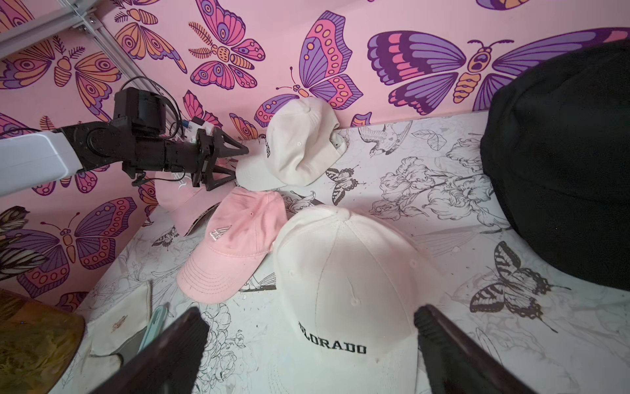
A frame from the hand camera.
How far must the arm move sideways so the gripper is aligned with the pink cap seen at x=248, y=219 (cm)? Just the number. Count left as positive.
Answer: 11.1
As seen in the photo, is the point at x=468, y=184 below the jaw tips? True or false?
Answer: False
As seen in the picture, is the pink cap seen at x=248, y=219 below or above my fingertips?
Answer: Above
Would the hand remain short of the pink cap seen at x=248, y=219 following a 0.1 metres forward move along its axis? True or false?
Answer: True
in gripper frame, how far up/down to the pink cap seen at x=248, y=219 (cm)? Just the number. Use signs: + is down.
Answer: 12.6
